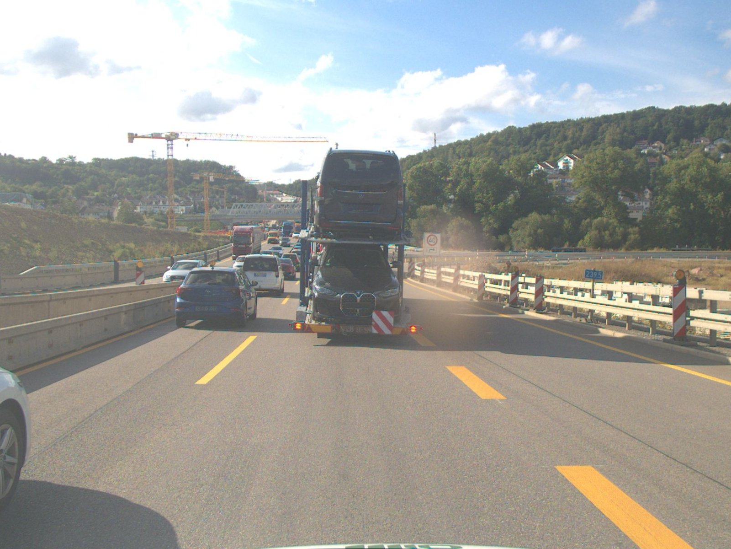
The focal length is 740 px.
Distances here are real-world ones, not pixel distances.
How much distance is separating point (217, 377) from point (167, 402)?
77.9 inches

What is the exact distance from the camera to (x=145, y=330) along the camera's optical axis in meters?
17.2

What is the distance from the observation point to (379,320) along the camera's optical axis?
14445 mm

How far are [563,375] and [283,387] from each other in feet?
13.8

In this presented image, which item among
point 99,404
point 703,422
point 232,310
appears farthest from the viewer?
point 232,310

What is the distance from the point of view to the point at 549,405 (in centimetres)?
847

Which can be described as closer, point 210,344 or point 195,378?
point 195,378

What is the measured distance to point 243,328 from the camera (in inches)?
704

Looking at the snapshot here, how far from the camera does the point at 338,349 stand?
45.2ft

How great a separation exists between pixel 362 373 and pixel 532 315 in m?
14.1

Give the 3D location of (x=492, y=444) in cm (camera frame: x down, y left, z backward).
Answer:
(144, -113, -658)

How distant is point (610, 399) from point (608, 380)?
1531mm

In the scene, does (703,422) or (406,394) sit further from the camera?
(406,394)

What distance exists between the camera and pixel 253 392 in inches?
359

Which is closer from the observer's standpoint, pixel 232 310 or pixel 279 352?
pixel 279 352

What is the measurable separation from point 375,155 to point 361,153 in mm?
293

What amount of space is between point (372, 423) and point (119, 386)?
3.81m

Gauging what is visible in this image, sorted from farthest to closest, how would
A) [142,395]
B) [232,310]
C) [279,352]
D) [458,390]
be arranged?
[232,310] → [279,352] → [458,390] → [142,395]

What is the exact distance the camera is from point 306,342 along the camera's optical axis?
14951mm

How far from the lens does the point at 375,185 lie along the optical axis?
15.0 meters

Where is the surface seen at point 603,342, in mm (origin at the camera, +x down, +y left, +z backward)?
(1392, -5070, -15743)

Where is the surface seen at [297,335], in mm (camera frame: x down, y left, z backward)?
(1306, 1522, -16579)

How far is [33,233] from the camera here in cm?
5435
